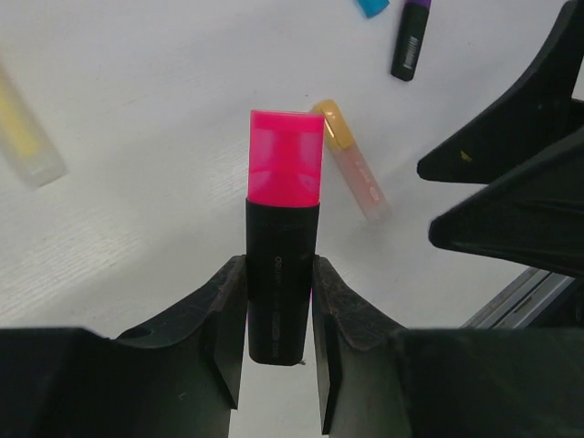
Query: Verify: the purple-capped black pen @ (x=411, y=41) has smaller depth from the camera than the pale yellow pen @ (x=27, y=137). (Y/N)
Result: N
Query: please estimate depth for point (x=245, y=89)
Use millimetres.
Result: Approximately 296 mm
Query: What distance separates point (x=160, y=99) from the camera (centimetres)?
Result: Approximately 27.2 cm
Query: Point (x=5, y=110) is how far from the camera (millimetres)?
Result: Approximately 234 mm
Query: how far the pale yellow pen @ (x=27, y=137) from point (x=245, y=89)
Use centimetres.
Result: Approximately 16.0 cm
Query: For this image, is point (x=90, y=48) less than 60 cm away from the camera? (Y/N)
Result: Y
